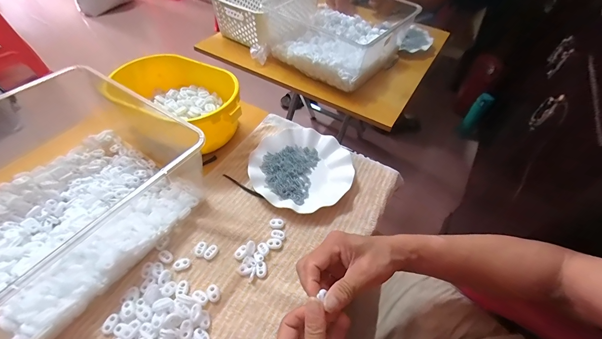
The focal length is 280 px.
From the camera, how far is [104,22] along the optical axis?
2068 millimetres

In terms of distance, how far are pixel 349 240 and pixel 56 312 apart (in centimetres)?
34.7

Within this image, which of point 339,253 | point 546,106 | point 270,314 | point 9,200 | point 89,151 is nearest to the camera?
point 339,253

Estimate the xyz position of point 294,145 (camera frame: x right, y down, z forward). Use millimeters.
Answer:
(-13, -47, 546)

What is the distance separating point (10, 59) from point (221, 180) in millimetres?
1695

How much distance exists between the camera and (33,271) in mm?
334

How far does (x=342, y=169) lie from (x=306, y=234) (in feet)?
0.465

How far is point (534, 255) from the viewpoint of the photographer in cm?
34.6

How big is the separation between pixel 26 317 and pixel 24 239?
0.437 feet

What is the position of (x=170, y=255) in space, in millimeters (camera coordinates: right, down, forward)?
(-187, 123, 399)

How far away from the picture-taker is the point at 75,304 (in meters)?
0.325

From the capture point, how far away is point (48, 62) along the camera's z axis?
2.079m

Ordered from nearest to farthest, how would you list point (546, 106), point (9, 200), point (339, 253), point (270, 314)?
point (339, 253)
point (270, 314)
point (9, 200)
point (546, 106)

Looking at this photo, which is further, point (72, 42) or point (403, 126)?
point (72, 42)

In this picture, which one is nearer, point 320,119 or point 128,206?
point 128,206

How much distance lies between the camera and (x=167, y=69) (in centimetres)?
57.5

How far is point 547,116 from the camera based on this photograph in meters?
0.590

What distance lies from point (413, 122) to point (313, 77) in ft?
2.928

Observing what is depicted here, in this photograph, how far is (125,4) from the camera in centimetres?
209.1

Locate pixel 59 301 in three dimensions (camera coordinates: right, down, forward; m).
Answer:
(-0.286, 0.156, 0.329)

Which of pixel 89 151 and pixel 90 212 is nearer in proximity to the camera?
pixel 90 212

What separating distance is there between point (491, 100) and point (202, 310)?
55.84 inches

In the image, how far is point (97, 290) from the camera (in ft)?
1.121
